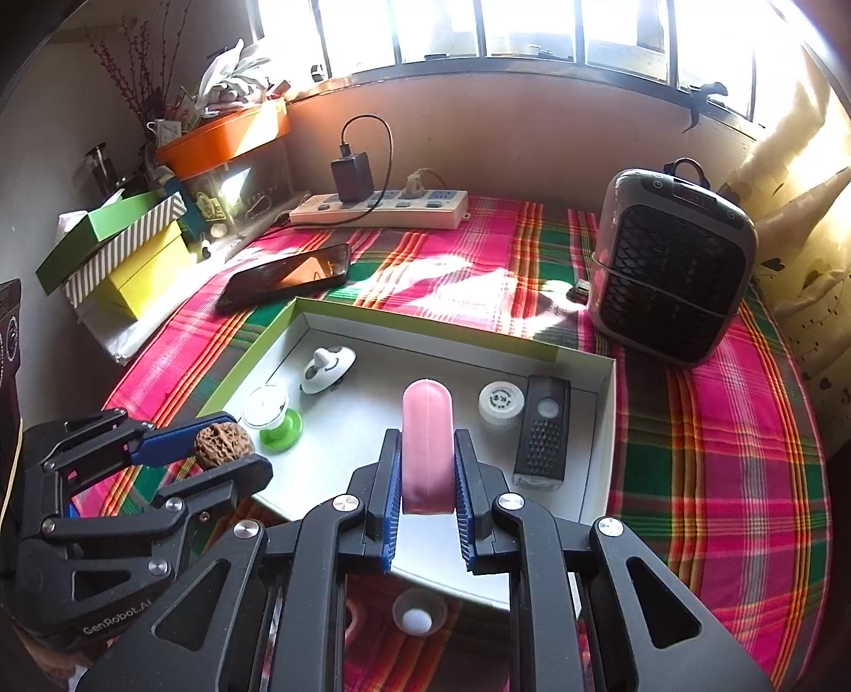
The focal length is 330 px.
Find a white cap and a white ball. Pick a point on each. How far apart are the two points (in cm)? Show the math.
White cap: pixel (501, 401), depth ≈ 18.5 cm
White ball: pixel (418, 617), depth ≈ 10.5 cm
Offset across the image ≈ 9.5 cm
Depth offset = 18.5 - 10.5 = 8.0 cm
Straight-line distance = sqrt(offset across the image^2 + depth offset^2) = sqrt(9.5^2 + 8.0^2) = 12.4 cm
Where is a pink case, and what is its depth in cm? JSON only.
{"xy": [426, 442], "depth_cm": 10.7}
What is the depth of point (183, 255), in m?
0.417
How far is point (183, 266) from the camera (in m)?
0.423
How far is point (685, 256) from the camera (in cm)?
14.8
